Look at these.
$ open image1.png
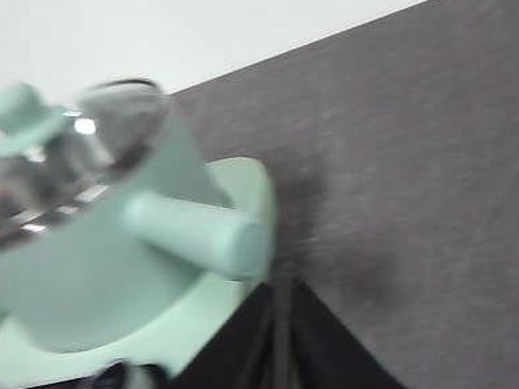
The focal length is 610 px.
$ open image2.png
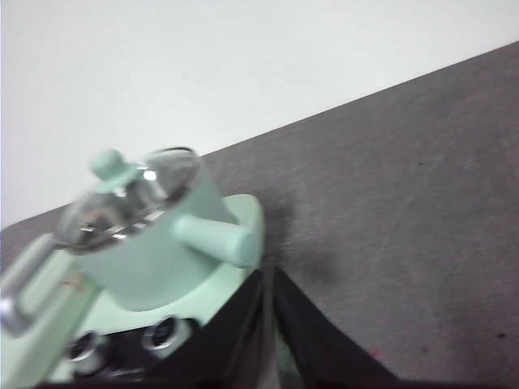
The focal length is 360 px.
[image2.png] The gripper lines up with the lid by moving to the left.
